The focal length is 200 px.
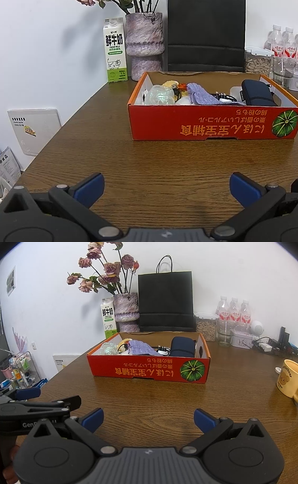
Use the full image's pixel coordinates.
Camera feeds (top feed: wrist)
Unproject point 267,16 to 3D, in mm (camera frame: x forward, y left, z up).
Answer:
(591, -453, 416)

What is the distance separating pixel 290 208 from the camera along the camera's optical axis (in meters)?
0.072

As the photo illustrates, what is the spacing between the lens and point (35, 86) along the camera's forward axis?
920mm

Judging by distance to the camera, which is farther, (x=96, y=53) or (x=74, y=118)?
(x=96, y=53)

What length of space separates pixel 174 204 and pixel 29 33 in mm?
1002

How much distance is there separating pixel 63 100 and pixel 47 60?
0.222 meters

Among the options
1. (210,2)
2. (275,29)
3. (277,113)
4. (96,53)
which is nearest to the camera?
(277,113)

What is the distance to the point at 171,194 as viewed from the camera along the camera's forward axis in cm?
24.9

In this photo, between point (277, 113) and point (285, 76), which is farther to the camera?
point (285, 76)

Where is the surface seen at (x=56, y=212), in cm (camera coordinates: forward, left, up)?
(8.4, 4.7, -4.5)

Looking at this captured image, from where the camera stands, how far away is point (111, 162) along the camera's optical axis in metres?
0.318

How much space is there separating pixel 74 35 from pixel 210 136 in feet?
2.408

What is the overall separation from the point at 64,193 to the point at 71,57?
0.858m

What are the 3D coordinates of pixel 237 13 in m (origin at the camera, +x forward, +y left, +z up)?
(0.519, -0.273, 0.349)

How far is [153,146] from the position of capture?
1.142ft

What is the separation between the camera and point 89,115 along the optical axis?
0.482m

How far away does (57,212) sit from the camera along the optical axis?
8.2 cm

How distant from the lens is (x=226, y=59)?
0.604m

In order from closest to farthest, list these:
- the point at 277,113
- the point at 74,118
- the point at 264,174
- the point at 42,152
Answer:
1. the point at 264,174
2. the point at 277,113
3. the point at 42,152
4. the point at 74,118

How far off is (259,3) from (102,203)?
813mm

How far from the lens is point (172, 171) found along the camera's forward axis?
0.948 ft

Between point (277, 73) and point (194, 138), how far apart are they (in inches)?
18.86

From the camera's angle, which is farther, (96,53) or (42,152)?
(96,53)
